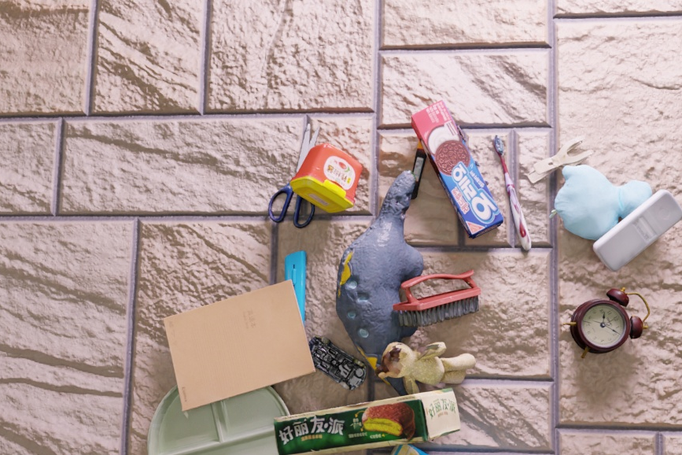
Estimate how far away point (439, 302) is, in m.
1.02
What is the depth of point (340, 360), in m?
1.08
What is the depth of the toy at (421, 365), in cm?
104.3
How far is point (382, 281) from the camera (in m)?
1.03
